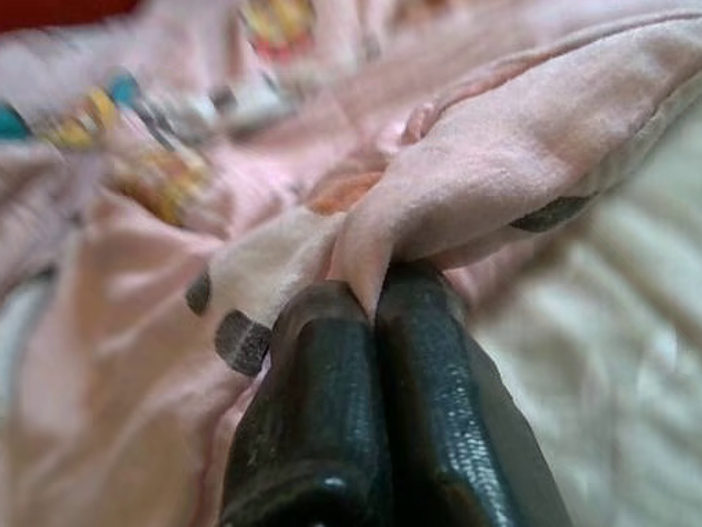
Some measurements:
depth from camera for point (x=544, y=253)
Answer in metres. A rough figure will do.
0.28 meters
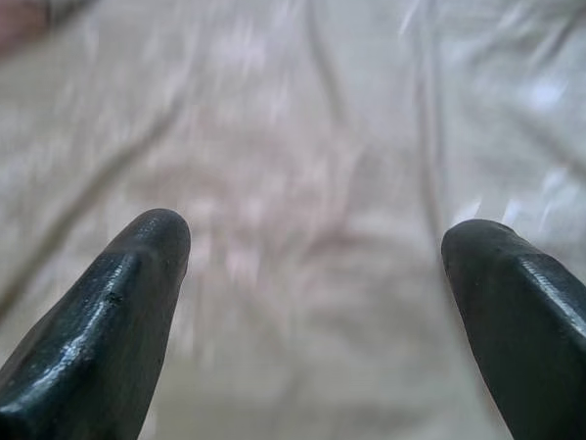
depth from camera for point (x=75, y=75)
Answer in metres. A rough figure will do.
0.50 meters
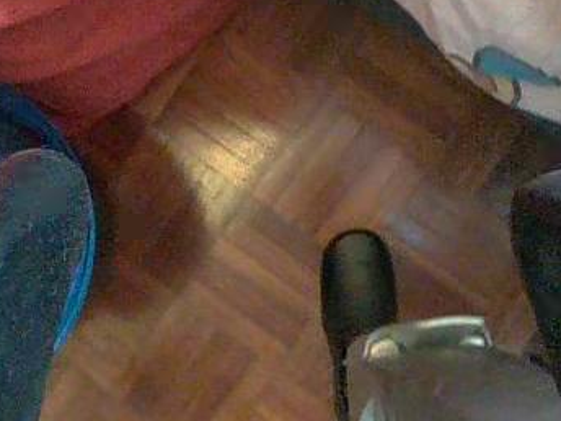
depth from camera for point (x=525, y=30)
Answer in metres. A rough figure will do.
0.30 meters
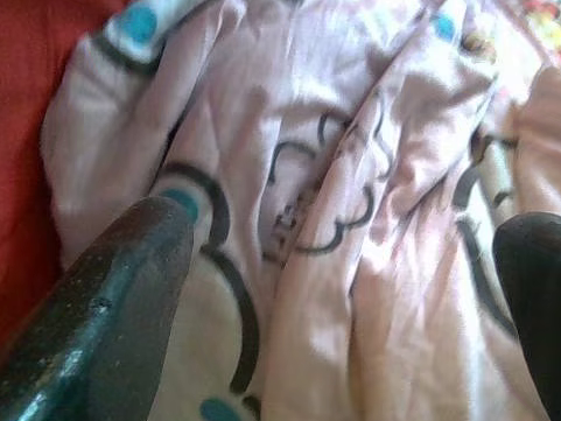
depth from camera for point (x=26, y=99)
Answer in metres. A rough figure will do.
0.26 meters
